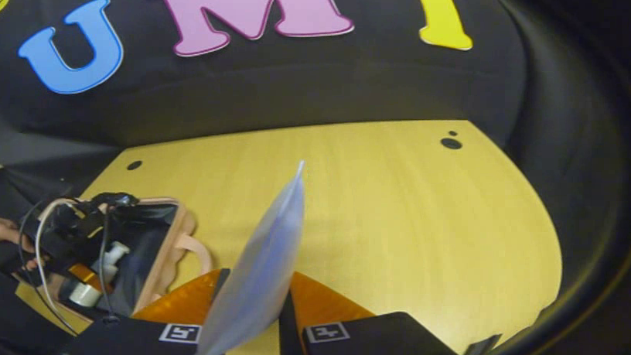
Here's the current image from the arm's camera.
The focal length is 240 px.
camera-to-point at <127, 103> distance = 0.446 meters
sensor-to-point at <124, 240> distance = 0.317 meters
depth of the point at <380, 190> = 0.429 meters
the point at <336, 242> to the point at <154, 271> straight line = 0.264 meters
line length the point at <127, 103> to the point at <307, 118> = 0.496 meters
